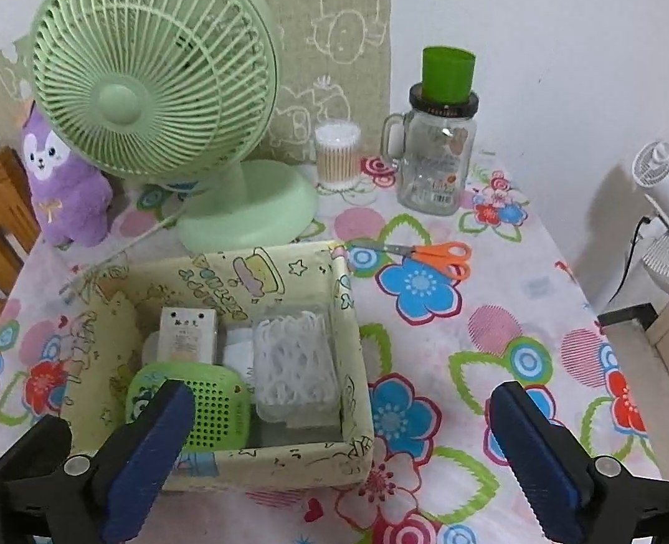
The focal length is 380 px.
Question: Could you check which is nearer to the camera, the flowered counter at (500, 350) or the yellow storage box at (295, 464)?
Answer: Closer: the yellow storage box

Question: Let me know the depth of the surface at (128, 326). In millimetres, please.
Answer: 285 millimetres, roughly.

Question: Does the surface at (631, 346) sit beyond the 620 millimetres mark from the camera? Write 1 for yes and 0 for no.
Answer: 1

Question: how far is the yellow storage box at (295, 464) from the flowered counter at (500, 350) in real life
In millimetres, please.
Answer: Roughly 217 millimetres in a straight line.

Question: please estimate depth for the surface at (322, 169)
In millimetres, please.
Answer: Maybe 459 millimetres.

Question: Depth of the surface at (354, 66) from the viewer in millimetres?
Answer: I'd say 430 millimetres.

Question: Which sits in front relative to the camera, the surface at (448, 40) or the surface at (156, 406)?
Answer: The surface at (156, 406) is in front.

Question: Does the surface at (349, 506) fall at a range of less than 400 millimetres from the camera? Write 1 for yes and 0 for no.
Answer: 1

